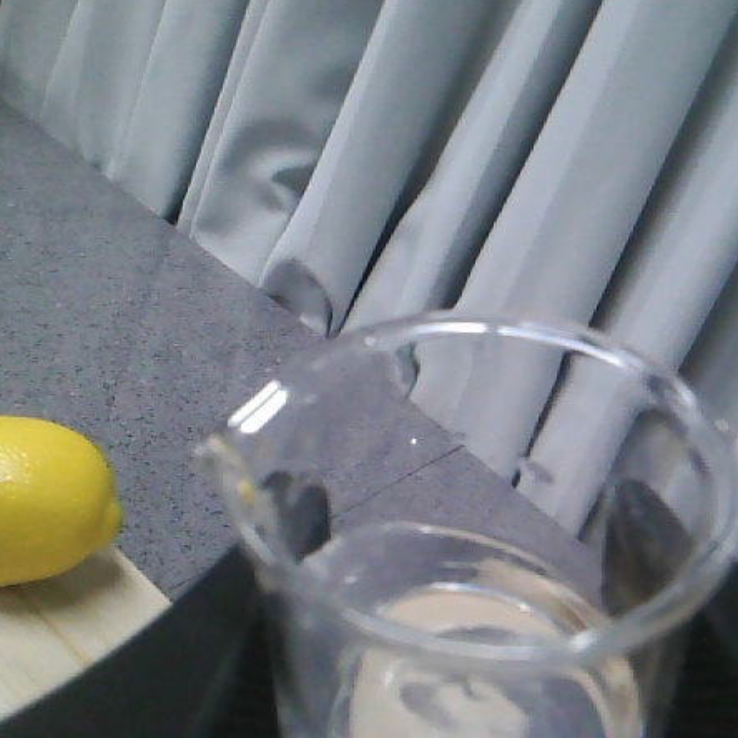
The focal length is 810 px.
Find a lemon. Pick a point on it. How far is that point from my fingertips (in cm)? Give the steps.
Where the fingertips would meet: at (478, 542), depth ≈ 11.7 cm
Lemon: at (25, 492), depth ≈ 30.1 cm
Ahead = object depth - fingertip depth = 30.1 - 11.7 = 18.4 cm
Right of the fingertips ≈ -16.5 cm
Down from the fingertips ≈ 3.1 cm
Total distance = sqrt(ahead^2 + right^2 + down^2) = sqrt(18.4^2 + (-16.5)^2 + 3.1^2) = 24.9 cm
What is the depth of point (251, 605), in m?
0.08
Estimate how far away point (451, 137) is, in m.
0.67
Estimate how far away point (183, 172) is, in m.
0.79
